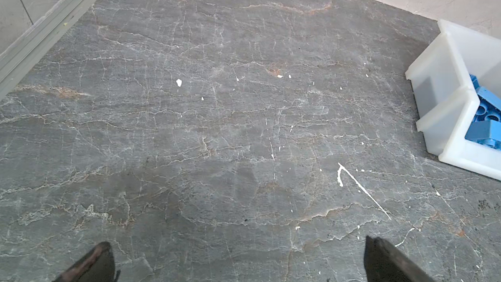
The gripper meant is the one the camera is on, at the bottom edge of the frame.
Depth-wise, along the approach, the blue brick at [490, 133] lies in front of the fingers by 16.7 cm.
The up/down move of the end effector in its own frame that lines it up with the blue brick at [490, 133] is 5.1 cm down.
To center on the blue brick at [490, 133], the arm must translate right.
